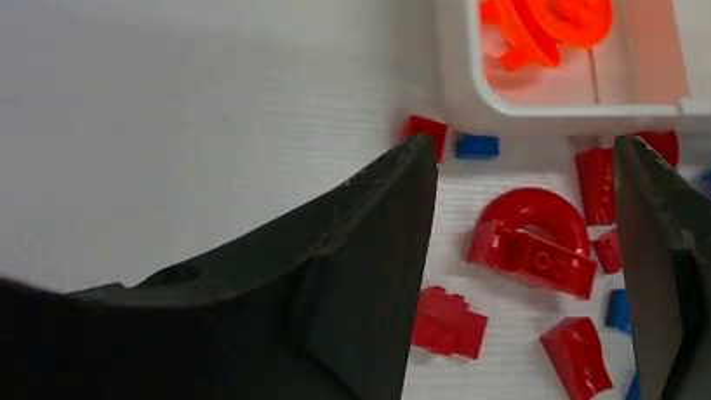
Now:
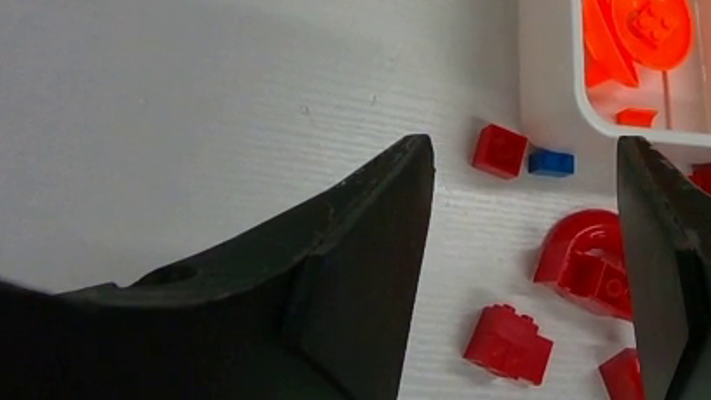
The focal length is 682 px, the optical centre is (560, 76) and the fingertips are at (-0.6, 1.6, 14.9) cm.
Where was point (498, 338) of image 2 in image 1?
[429, 318]
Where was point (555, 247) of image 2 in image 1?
[485, 227]
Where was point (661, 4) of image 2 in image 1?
out of view
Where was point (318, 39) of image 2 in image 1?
[236, 49]
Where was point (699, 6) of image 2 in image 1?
out of view
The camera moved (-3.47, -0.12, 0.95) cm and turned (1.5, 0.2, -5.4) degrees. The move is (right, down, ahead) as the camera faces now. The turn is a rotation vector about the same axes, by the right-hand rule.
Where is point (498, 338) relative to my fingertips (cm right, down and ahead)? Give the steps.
Same point in image 1: (429, 318)
Lens distortion: small
Corrected for the turn = (429, 318) rotated by (-1.5, -0.2, 5.4) degrees = (402, 325)
Shift in x = 402 - 498 = -96 px
Pixels from centre = 402 - 560 = -158 px
Depth = (focal length × move right - pixels from centre × move ahead) / shift = (682 × (-3.47) - (-158) × 0.95) / (-96) = (-2366.54 - (-150.1)) / (-96) = -2216.44 / (-96) = 23.1 cm
Right of the camera = (x - centre x) × depth / focal length = (498 - 560) × 23.1 / 682 = -2.1 cm
Down from the camera = (y - centre y) × depth / focal length = (338 - 76) × 23.1 / 682 = 8.9 cm
Offset = (right, down, depth) - fingertips = (-2.1, 8.9, 23.1) - (-0.6, 1.6, 14.9) = (-1.5, 7.3, 8.2) cm
Is that point where the fingertips would close? no
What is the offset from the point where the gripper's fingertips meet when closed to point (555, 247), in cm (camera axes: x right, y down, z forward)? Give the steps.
Same point in image 1: (485, 227)
Lens distortion: small
Corrected for the turn = (485, 227) rotated by (-1.5, -0.2, 5.4) degrees = (467, 238)
Shift in x = 467 - 555 = -88 px
Pixels from centre = 467 - 560 = -93 px
Depth = (focal length × move right - pixels from centre × move ahead) / shift = (682 × (-3.47) - (-93) × 0.95) / (-88) = (-2366.54 - (-88.35)) / (-88) = -2278.19 / (-88) = 25.9 cm
Right of the camera = (x - centre x) × depth / focal length = (555 - 560) × 25.9 / 682 = -0.2 cm
Down from the camera = (y - centre y) × depth / focal length = (247 - 76) × 25.9 / 682 = 6.5 cm
Offset = (right, down, depth) - fingertips = (-0.2, 6.5, 25.9) - (-0.6, 1.6, 14.9) = (0.4, 4.9, 11.0) cm
Is that point where the fingertips would close? no
